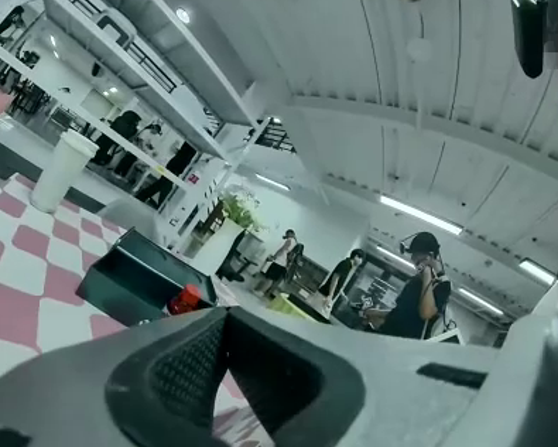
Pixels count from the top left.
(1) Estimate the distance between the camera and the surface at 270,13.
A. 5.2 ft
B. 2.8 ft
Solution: A. 5.2 ft
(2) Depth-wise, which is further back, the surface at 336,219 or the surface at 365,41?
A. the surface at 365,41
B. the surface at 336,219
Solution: B. the surface at 336,219
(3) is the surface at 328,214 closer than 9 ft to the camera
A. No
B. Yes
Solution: A. No
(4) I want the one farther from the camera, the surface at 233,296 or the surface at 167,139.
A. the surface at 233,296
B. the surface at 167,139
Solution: B. the surface at 167,139
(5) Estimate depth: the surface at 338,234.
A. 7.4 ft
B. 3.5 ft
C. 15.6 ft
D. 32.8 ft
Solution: C. 15.6 ft
